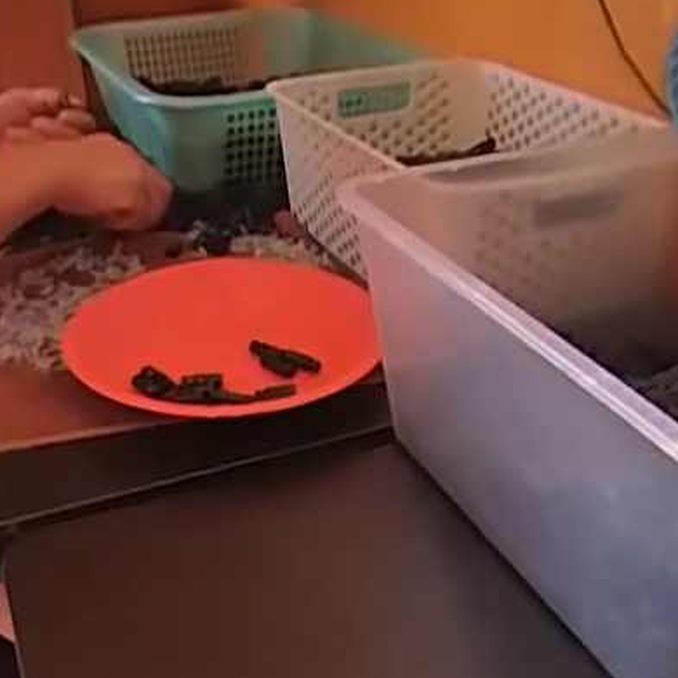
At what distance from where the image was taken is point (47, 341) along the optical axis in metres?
0.641

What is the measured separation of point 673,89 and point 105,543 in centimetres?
40.8

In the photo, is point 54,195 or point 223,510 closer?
point 223,510

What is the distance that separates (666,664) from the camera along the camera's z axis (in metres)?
0.371

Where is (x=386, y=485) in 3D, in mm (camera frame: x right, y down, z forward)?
(25, 79, 536)

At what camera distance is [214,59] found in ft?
4.185

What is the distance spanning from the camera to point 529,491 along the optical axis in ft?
1.385

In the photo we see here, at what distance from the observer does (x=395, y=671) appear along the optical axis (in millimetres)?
506

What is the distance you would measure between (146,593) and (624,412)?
11.40 inches

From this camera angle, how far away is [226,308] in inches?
25.30

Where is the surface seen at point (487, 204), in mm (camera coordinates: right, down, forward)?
(88, -79, 612)

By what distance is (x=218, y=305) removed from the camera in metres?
0.648

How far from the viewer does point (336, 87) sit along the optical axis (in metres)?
0.869

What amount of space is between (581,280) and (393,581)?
26.4 centimetres

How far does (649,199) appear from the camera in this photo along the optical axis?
656mm

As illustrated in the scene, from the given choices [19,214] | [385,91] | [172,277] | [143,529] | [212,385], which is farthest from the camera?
[385,91]

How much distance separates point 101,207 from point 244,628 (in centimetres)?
40.1

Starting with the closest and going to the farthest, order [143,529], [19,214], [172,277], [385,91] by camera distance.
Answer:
[143,529]
[172,277]
[19,214]
[385,91]

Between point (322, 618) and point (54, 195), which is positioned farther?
point (54, 195)

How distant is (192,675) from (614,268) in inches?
14.97

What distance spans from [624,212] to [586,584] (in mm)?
323

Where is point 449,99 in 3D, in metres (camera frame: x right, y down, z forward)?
(0.097, -0.210, 0.916)

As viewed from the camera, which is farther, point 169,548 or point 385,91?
point 385,91
